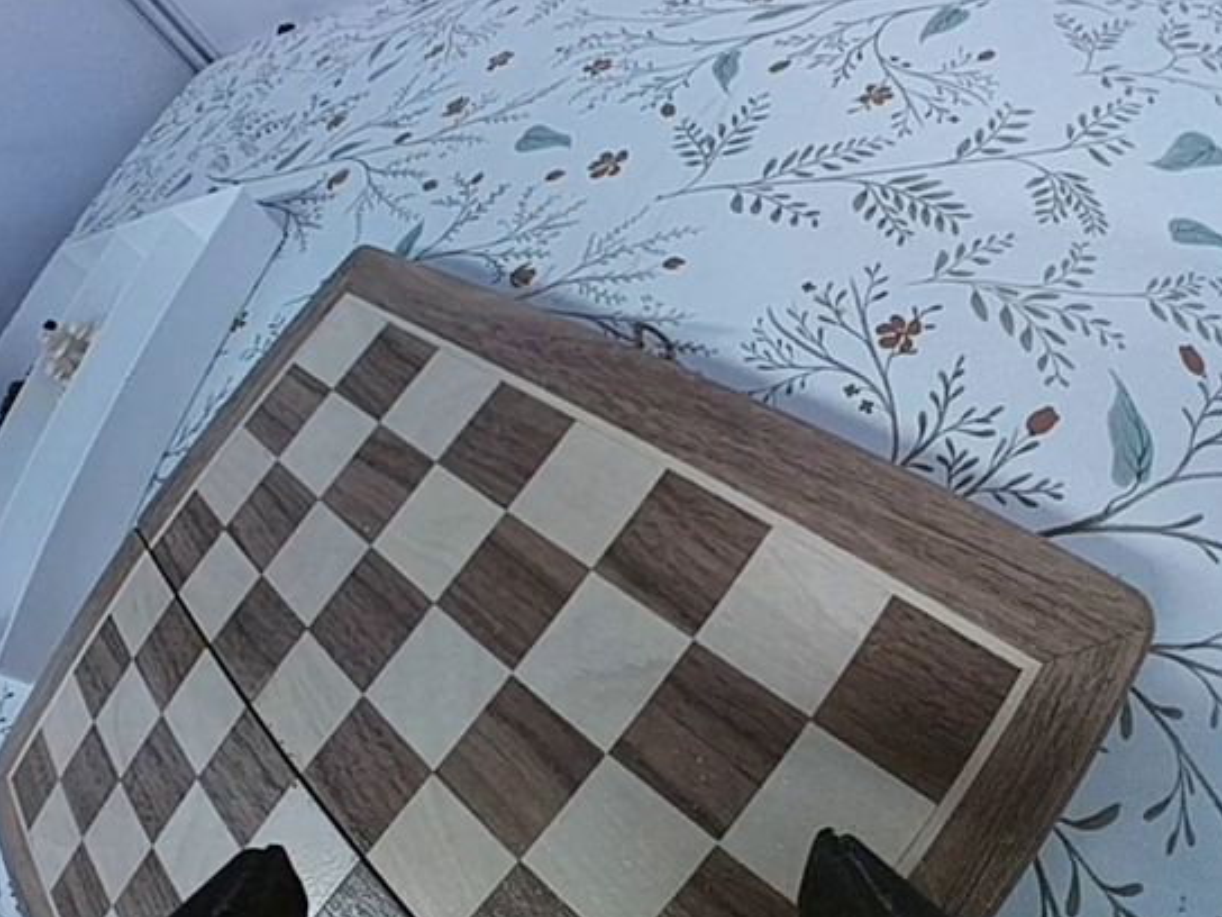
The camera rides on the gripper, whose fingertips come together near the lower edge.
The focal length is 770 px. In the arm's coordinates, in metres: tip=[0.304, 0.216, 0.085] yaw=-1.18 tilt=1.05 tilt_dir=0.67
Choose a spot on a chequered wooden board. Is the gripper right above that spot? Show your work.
Chequered wooden board: pixel (445, 634)
Where the gripper would land: (664, 891)
Gap right in the picture ≈ -0.050 m
Gap up in the picture ≈ 0.064 m
Picture right, in the arm's axes = (cos(yaw), sin(yaw)) = (cos(-1.18), sin(-1.18)) = (0.381, -0.925)
Picture up, in the arm's axes = (-sin(yaw), cos(yaw)) = (0.925, 0.381)
Move = gap right × picture right + gap up × picture up = -0.050 × (0.381, -0.925) + 0.064 × (0.925, 0.381) = (0.040, 0.071) m
New position = tip + move = (0.304, 0.216) + (0.040, 0.071) = (0.344, 0.287) m
Distance to move = √(0.040² + 0.071²) = 0.081 m
Lined up (within 0.02 m)? 0.081 ≥ 0.02, so no
